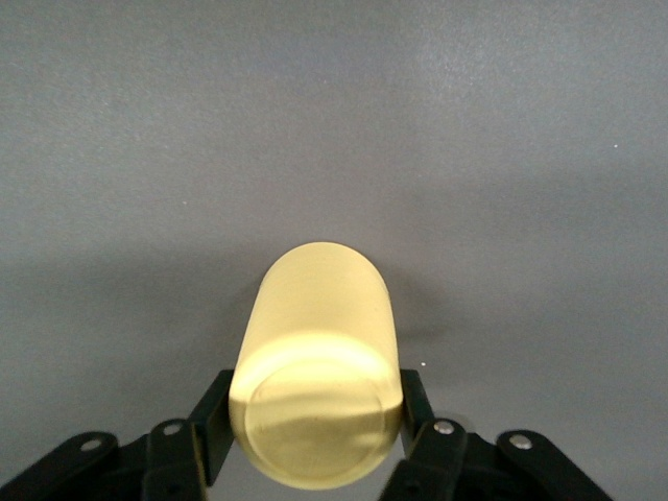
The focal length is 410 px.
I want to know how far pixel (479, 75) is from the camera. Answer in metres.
I'd estimate 0.186m.
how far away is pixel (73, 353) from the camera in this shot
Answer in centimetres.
Estimated at 20.4cm.
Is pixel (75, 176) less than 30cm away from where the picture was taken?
yep
